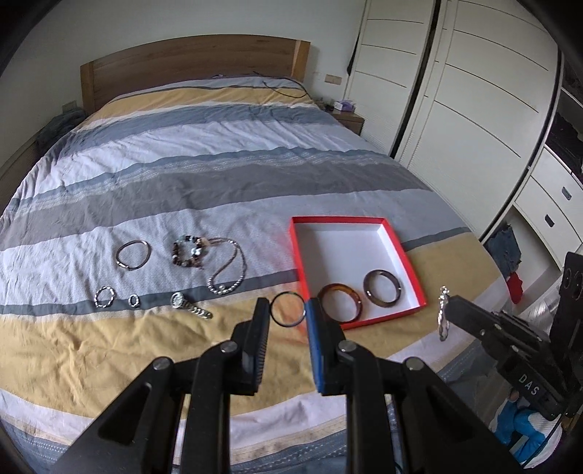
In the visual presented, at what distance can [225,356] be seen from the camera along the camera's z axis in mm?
72

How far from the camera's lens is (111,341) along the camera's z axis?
22.4 cm

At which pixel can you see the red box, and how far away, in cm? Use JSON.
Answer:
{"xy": [344, 255], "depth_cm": 40.4}

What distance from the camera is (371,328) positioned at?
30.6 cm

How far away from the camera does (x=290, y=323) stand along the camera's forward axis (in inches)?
11.98

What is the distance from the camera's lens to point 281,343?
27.8 centimetres

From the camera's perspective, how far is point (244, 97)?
1126mm

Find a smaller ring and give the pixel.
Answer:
(134,301)

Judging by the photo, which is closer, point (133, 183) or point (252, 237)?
point (252, 237)

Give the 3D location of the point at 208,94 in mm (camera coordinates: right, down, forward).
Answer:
(-479, -907, 1058)

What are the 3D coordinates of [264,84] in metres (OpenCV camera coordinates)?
(-0.162, -1.088, 1.219)

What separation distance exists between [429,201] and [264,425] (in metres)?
0.718

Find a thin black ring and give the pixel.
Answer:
(287,309)

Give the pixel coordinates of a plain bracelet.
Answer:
(133, 254)

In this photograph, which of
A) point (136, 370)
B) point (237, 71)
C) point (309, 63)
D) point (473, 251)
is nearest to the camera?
point (136, 370)

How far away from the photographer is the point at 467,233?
0.531 meters

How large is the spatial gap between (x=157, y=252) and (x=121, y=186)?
28.4 cm

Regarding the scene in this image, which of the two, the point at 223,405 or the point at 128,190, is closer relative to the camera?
the point at 223,405

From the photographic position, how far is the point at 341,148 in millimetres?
759

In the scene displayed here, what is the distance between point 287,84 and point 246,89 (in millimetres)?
319

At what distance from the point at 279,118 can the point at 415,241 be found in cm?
83.8

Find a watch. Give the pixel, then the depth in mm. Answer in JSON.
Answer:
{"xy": [188, 305], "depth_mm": 293}

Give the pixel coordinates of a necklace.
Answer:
(228, 270)
